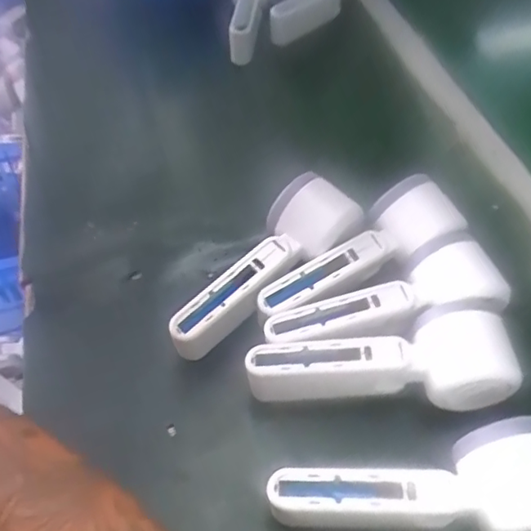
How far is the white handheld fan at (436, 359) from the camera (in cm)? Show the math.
Endpoints: (254, 396), (514, 352)
Actual span ≈ 16.8 cm
Span in pixels = √((514 − 254)² + (396 − 352)²) = 264 px
Focal length ≈ 570 px
Depth = focal length × actual span ÷ span in pixels = 570 × 16.8 ÷ 264 = 36.3 cm
